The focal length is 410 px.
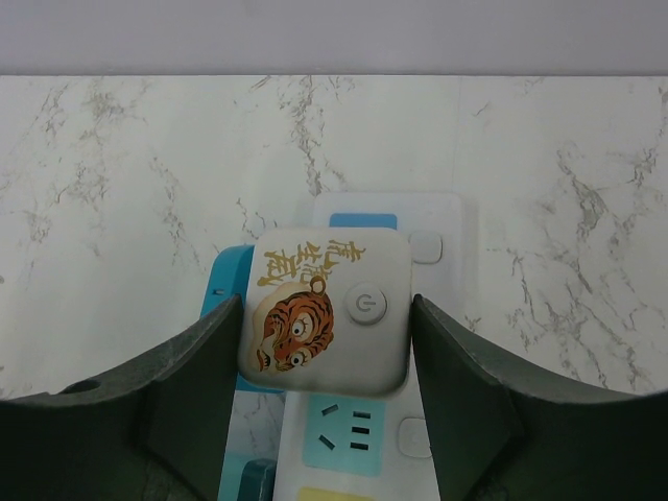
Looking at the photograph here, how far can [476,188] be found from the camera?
0.232 m

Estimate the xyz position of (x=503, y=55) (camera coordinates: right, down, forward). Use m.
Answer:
(0.102, -0.116, 0.240)

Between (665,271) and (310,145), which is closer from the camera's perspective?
(665,271)

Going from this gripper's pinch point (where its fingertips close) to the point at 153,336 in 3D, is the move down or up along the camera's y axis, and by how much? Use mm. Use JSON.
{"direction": "down", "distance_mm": 30}

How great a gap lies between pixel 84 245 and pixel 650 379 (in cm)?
33.2

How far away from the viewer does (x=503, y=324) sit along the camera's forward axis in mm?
206

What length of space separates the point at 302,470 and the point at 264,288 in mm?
89

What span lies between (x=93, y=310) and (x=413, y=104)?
0.240m

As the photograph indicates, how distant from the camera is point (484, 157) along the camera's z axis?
23.7 cm

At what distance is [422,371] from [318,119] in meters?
0.190

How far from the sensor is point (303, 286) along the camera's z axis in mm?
137

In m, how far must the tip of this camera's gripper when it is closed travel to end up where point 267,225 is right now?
0.114

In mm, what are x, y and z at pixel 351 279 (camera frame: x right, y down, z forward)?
(6, 9, 135)

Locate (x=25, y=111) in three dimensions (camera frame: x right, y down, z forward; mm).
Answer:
(-248, -114, 327)

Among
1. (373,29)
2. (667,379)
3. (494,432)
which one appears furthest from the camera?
(373,29)

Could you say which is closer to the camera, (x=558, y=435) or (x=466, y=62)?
(x=558, y=435)

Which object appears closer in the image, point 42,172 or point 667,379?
point 667,379

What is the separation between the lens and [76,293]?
0.261 metres

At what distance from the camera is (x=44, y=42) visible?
300mm

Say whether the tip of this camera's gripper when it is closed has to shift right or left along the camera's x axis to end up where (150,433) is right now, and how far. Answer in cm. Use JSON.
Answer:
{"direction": "left", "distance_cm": 3.1}

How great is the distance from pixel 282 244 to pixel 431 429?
7.6cm

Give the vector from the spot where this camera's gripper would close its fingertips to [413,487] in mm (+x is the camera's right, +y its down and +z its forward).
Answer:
(35, 75, 15)

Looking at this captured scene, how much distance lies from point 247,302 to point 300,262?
2.2 cm

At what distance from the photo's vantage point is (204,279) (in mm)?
247

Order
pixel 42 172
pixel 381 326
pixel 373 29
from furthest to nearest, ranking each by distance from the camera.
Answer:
pixel 42 172 > pixel 373 29 > pixel 381 326

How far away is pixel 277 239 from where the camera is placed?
145mm

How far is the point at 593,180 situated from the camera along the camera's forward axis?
0.723 feet
